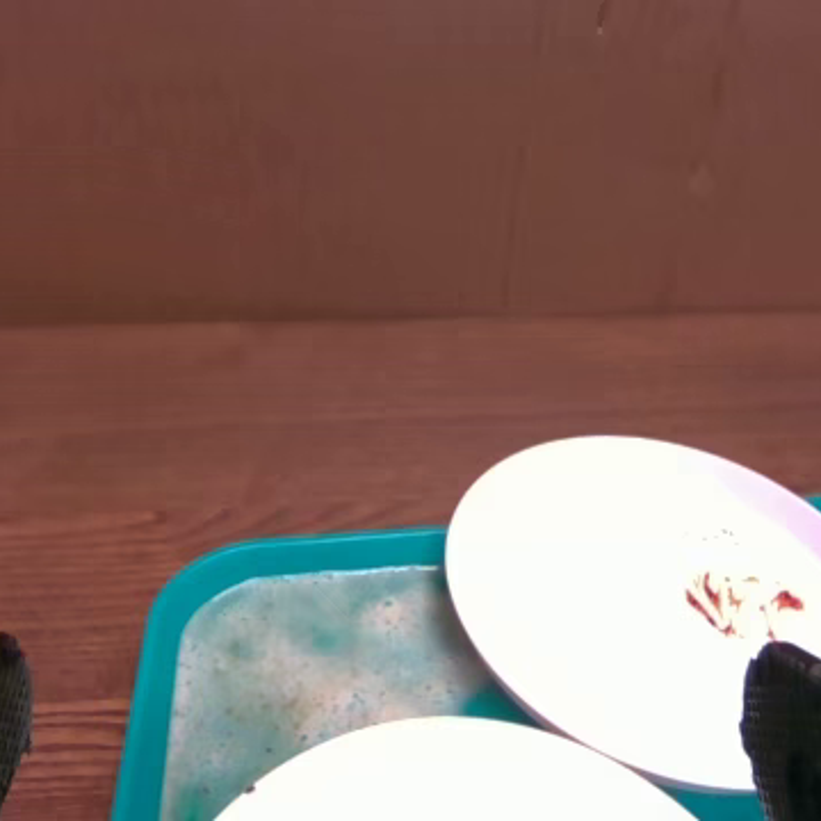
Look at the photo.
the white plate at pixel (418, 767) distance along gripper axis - 7.4 cm.
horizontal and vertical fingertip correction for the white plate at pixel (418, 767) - Right by 0.9 cm, down by 11.1 cm.
